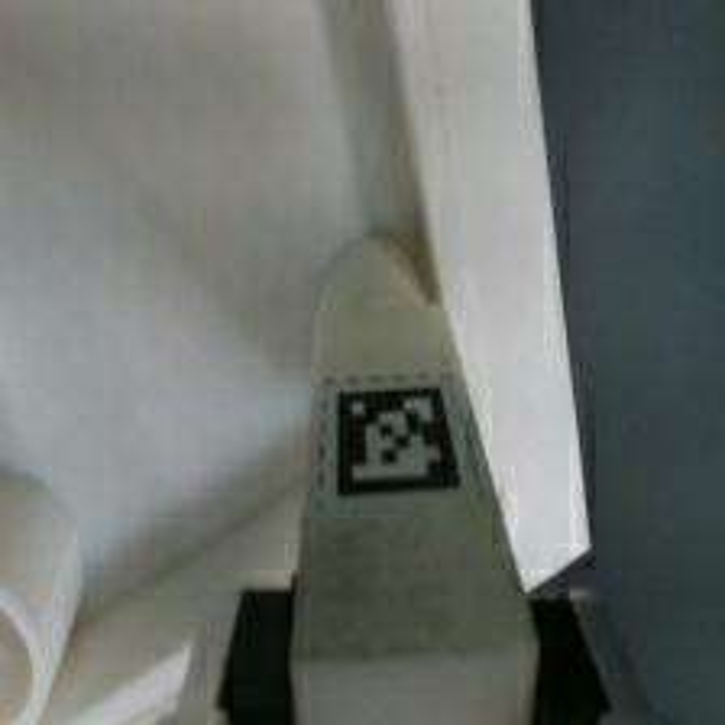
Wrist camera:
What's the depth to point (131, 587), in m? A rough figure will do.
The depth is 0.17 m.
the depth at the leg at (393, 454), in m? A rough figure will do.
Depth: 0.08 m.
From where this photo was taken, how far away is the white slab at (163, 260), in m? A rough figure will do.
Roughly 0.14 m from the viewpoint.
camera to point (11, 118) distance pls
Report lengths in m. A rough figure will do.
0.13 m or so.
Order point (525, 153) and point (118, 587) by distance to the camera: which is closest?
Pretty sure it's point (525, 153).
In this photo, does point (318, 33) lie less than 0.21 m from the point the shot was taken from?
Yes
quick q: point (89, 127) farther from cam than point (477, 655)?
Yes
Distance from the leg at (393, 454) to the white slab at (163, 260), in m? A rough figure will do.
About 0.09 m.
